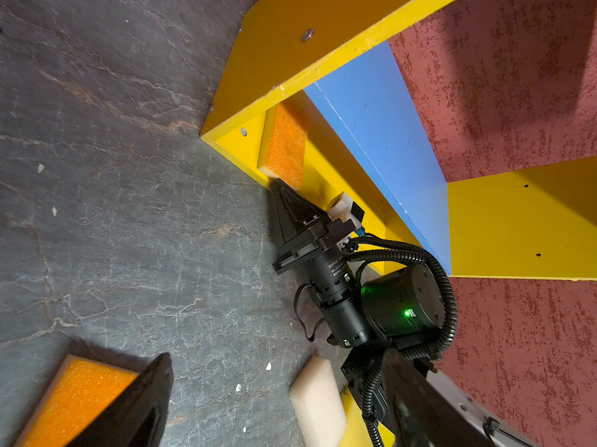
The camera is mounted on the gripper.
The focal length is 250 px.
camera to point <267, 166> distance pls
Give it in centimetres. Tell me briefly.
Roughly 30 centimetres from the viewpoint.

camera to point <33, 373> distance pls
Give it in centimetres. Tell me briefly.
Roughly 15 centimetres from the viewpoint.

camera to point <51, 251> distance pls
Give it in centimetres. Tell me briefly.
Roughly 16 centimetres from the viewpoint.

